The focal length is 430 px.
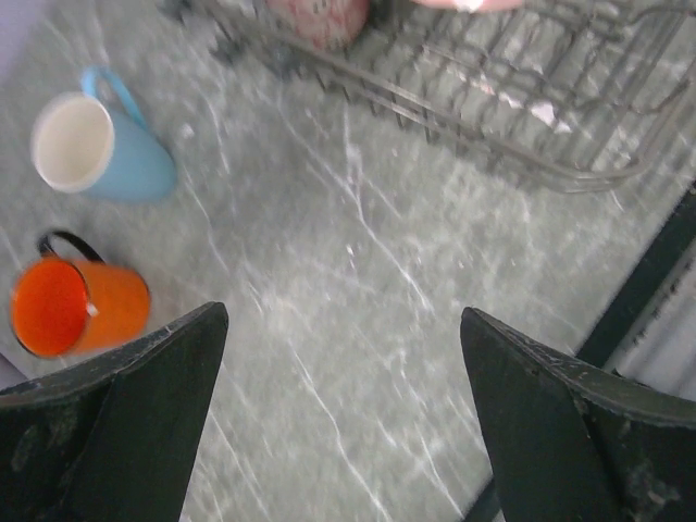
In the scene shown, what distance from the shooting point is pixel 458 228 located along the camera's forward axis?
382 mm

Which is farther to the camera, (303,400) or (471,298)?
(303,400)

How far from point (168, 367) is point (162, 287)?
37.0 cm

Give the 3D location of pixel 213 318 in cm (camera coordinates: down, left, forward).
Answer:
(1.8, 4.4, 14.0)

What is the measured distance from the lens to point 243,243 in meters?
0.428

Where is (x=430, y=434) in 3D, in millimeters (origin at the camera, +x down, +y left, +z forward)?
(150, -73, 373)

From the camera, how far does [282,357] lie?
0.409 meters

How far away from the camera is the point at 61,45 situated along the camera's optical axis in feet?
1.650

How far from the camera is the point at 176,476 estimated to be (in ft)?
0.364

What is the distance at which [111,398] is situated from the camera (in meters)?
0.080

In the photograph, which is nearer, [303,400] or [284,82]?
[303,400]

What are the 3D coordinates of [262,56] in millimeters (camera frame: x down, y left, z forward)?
(-209, 85, 426)

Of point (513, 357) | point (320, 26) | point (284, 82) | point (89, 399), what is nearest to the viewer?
point (89, 399)

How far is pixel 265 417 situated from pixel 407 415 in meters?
0.135

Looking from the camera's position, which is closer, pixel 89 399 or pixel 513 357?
pixel 89 399

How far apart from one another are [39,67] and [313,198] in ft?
1.282

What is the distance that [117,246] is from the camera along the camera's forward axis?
1.513 ft

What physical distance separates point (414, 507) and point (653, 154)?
35.5 cm

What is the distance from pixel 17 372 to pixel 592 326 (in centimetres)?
61.8

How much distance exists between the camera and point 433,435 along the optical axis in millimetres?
372

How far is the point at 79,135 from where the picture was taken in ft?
1.280

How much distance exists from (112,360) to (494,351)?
0.096 meters

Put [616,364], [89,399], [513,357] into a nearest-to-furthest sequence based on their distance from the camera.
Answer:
[89,399] < [513,357] < [616,364]
